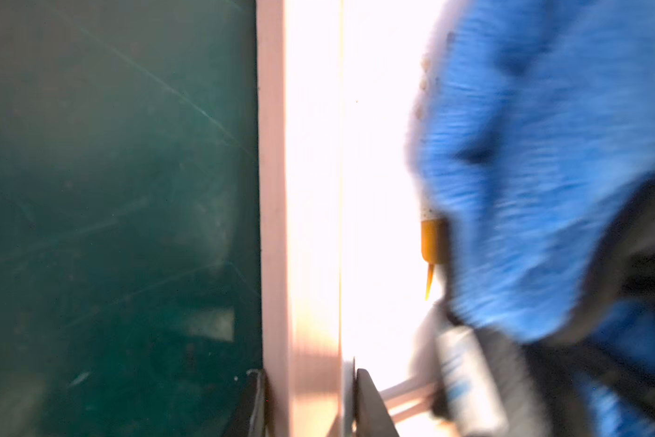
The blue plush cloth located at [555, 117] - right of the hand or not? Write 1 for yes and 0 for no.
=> 1
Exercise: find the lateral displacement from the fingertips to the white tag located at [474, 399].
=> right 5.1 cm
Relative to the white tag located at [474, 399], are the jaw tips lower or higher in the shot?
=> higher
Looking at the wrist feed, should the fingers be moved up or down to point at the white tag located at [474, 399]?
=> down
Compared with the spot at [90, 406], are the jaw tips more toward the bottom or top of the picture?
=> top
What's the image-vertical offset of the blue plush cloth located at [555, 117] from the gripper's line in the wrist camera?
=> up 6.6 cm
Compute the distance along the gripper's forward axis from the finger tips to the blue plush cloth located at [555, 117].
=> 1.6 cm
